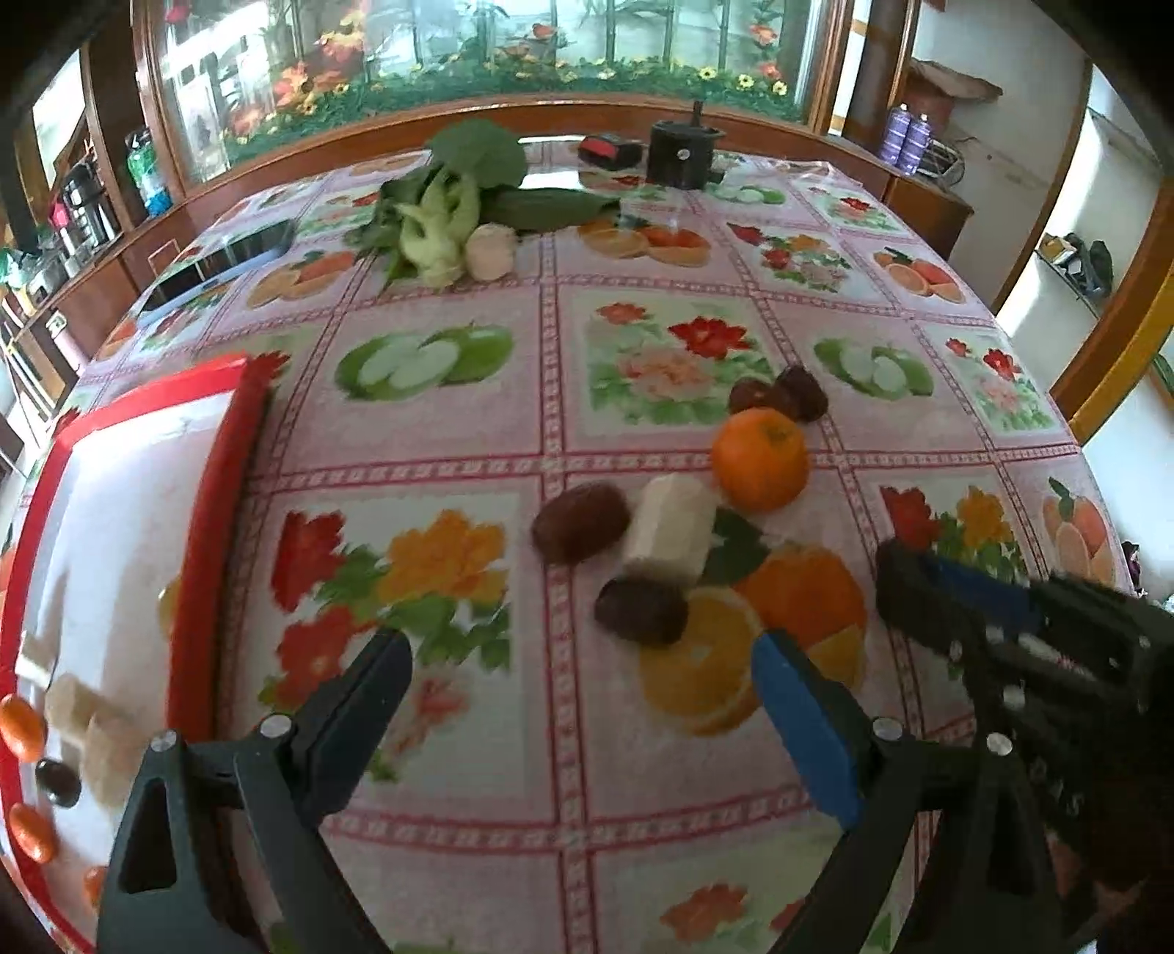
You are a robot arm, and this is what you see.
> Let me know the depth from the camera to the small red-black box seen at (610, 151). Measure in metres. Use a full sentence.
The small red-black box seen at (610, 151) appears at a camera distance of 0.325 metres.
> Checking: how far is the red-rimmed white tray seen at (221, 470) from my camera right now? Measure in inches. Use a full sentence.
Relative to the camera, the red-rimmed white tray seen at (221, 470) sits at a depth of 5.0 inches.
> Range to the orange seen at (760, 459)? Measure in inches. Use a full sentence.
The distance from the camera to the orange seen at (760, 459) is 5.3 inches.
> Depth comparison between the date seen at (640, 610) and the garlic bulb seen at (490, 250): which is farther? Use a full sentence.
Between the date seen at (640, 610) and the garlic bulb seen at (490, 250), the greater distance from the camera belongs to the garlic bulb.
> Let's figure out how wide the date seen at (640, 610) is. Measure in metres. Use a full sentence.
The estimated width of the date seen at (640, 610) is 0.027 metres.
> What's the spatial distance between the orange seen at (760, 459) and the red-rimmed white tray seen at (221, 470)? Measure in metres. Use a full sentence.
The segment joining the orange seen at (760, 459) and the red-rimmed white tray seen at (221, 470) has a length of 0.190 metres.
